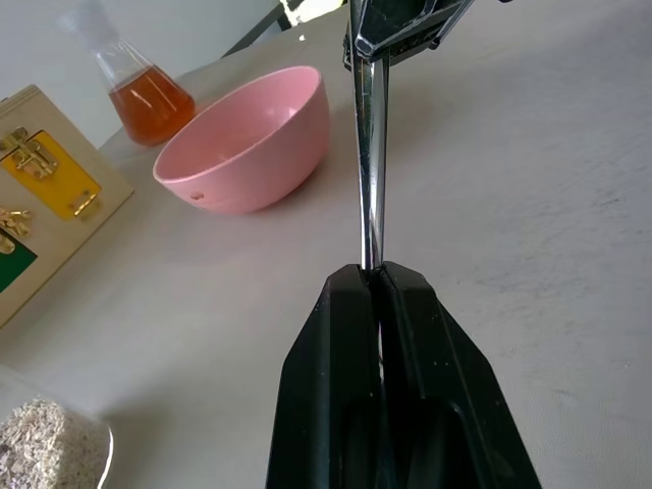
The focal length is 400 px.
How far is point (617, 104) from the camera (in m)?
0.190
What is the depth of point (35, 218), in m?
0.347
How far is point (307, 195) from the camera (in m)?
0.248
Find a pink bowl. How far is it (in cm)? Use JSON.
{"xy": [222, 175], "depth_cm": 22.8}
